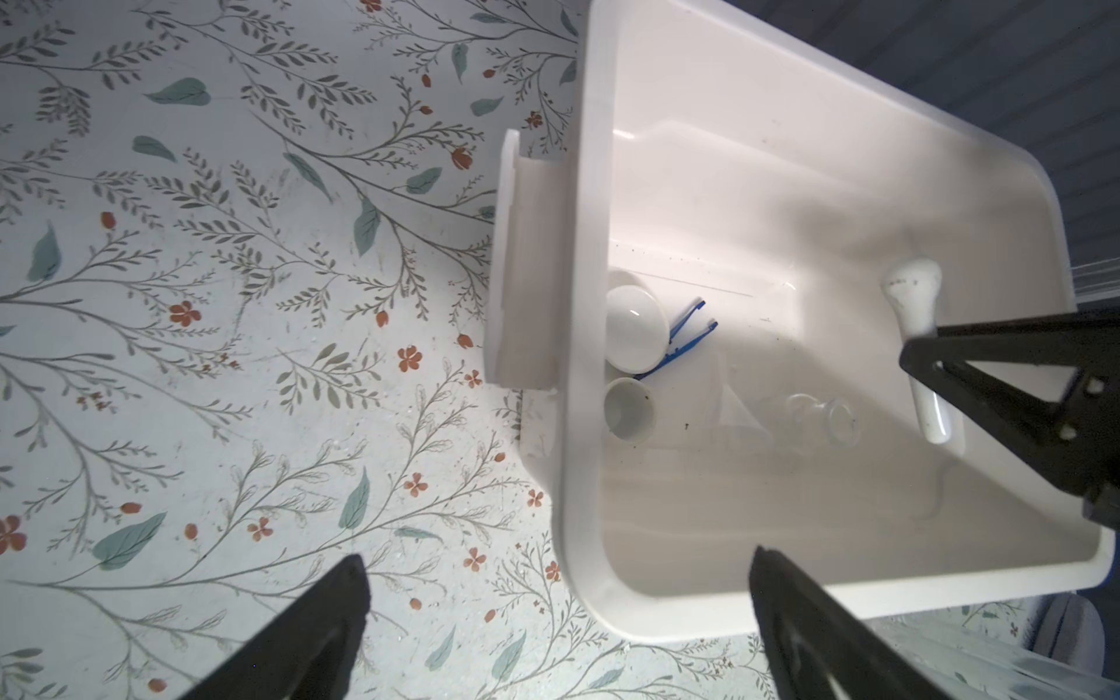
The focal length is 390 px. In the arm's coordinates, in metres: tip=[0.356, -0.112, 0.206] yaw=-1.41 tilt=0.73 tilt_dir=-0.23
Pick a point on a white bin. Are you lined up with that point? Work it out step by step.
White bin: pixel (576, 304)
Spot straight below the gripper: (465, 485)
Gap right in the image ≈ 0.012 m
Gap up in the image ≈ 0.070 m
Image right, in the arm's axes = (cos(yaw), sin(yaw)) = (cos(-1.41), sin(-1.41)) = (0.160, -0.987)
Image up, in the arm's axes = (-sin(yaw), cos(yaw)) = (0.987, 0.160)
Move = gap right × image right + gap up × image up = 0.012 × (0.160, -0.987) + 0.070 × (0.987, 0.160) = (0.071, -0.001) m
Goal = tip + move = (0.356, -0.112) + (0.071, -0.001) = (0.427, -0.113) m
Distance to move = √(0.071² + (-0.001)²) = 0.071 m
Lined up (within 0.02 m)? 0.071 ≥ 0.02, so no
